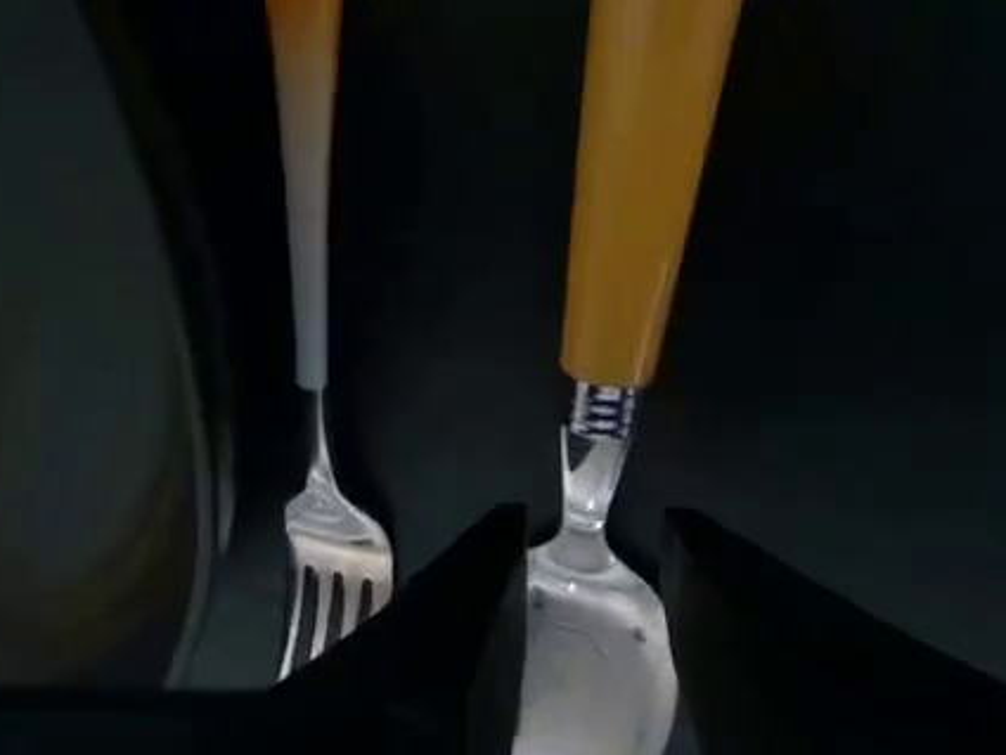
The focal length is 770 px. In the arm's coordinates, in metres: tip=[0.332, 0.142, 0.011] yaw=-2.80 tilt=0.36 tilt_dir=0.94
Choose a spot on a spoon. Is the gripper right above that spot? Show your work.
Spoon: at (592, 666)
Going straight down, the gripper lands at: (629, 488)
Gap right in the image: about -0.002 m
Gap up in the image: about -0.033 m
Image right, in the arm's axes = (cos(yaw), sin(yaw)) = (cos(-2.80), sin(-2.80)) = (-0.942, -0.335)
Image up, in the arm's axes = (-sin(yaw), cos(yaw)) = (0.335, -0.942)
Move = gap right * image right + gap up * image up = -0.002 * (-0.942, -0.335) + (-0.033) * (0.335, -0.942) = (-0.009, 0.032) m
Goal = tip + move = (0.332, 0.142) + (-0.009, 0.032) = (0.323, 0.174) m
Length of the move = sqrt((-0.009)^2 + 0.032^2) = 0.033 m
Lined up (within 0.02 m)? 0.033 >= 0.02, so no
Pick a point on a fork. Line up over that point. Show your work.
Fork: at (334, 581)
Going straight down, the gripper lands at: (629, 488)
Gap right in the image: about -0.050 m
Gap up in the image: about -0.026 m
Image right, in the arm's axes = (cos(yaw), sin(yaw)) = (cos(-2.80), sin(-2.80)) = (-0.942, -0.335)
Image up, in the arm's axes = (-sin(yaw), cos(yaw)) = (0.335, -0.942)
Move = gap right * image right + gap up * image up = -0.050 * (-0.942, -0.335) + (-0.026) * (0.335, -0.942) = (0.038, 0.041) m
Goal = tip + move = (0.332, 0.142) + (0.038, 0.041) = (0.370, 0.183) m
Length of the move = sqrt(0.038^2 + 0.041^2) = 0.056 m
Lined up to begin with (within 0.02 m)? 0.056 >= 0.02, so no
